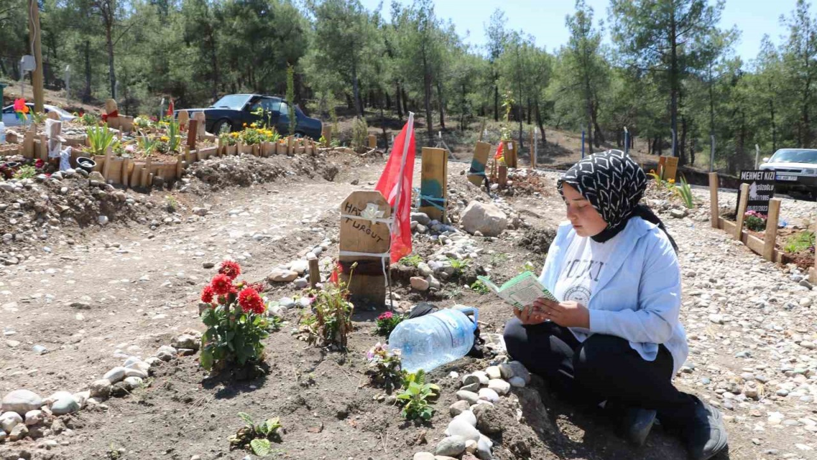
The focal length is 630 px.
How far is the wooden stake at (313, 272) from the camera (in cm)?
425.4
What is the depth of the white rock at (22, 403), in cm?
282.6
